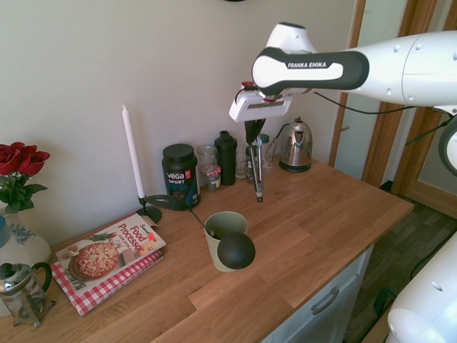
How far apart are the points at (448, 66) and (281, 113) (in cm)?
49.1
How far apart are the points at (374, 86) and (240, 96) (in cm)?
34.4
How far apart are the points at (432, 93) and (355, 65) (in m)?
0.120
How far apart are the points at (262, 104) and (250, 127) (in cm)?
8.5
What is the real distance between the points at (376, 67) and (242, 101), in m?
0.345
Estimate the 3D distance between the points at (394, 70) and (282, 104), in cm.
40.4
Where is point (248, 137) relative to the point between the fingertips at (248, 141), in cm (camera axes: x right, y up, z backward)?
-0.4, 1.1, 1.9
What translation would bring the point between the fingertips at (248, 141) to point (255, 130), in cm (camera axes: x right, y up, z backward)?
1.6, 3.0, 4.2
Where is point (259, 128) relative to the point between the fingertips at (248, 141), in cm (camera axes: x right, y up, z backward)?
3.0, 3.5, 3.6
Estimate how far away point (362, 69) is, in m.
0.463
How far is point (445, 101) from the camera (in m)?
0.409
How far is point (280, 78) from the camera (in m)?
0.572
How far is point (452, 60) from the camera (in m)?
0.379
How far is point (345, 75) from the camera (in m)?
0.475
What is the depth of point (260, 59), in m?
0.599
